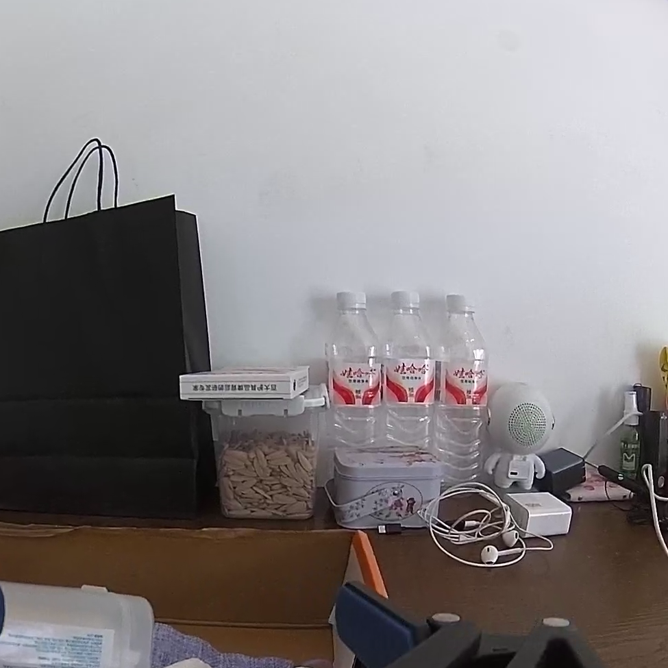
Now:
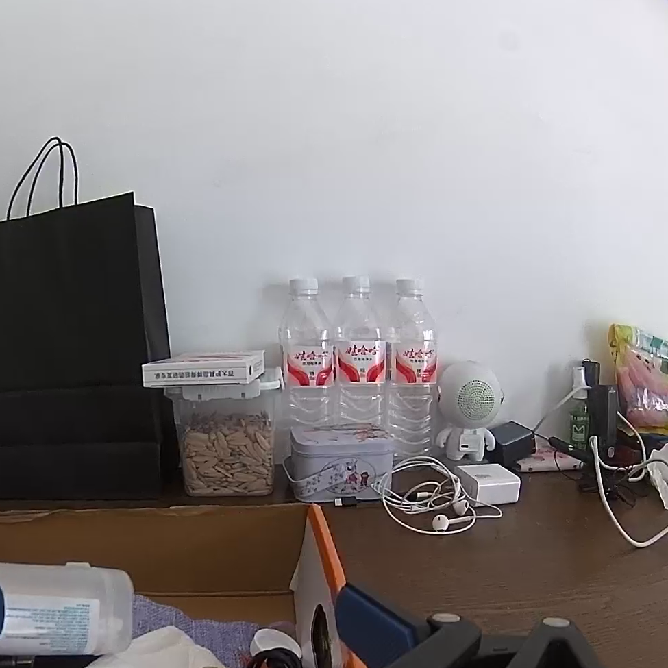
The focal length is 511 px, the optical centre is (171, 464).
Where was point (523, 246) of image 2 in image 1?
[575, 264]
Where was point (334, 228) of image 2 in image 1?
[382, 240]
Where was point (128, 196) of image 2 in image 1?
[169, 200]
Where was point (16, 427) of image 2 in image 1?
[46, 438]
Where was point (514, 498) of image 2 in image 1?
[564, 529]
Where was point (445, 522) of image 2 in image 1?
[494, 554]
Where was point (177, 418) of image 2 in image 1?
[215, 435]
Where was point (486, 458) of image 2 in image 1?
[536, 486]
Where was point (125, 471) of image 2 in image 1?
[158, 487]
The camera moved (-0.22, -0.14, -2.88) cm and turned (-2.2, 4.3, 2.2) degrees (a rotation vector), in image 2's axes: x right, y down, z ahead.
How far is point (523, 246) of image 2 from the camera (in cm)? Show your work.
Match in image 1: (575, 264)
Lens distortion: too large to triangulate
Depth ≈ 49.5 cm
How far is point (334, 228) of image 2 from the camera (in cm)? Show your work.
Match in image 1: (382, 240)
Lens distortion: too large to triangulate
Depth ≈ 54.0 cm
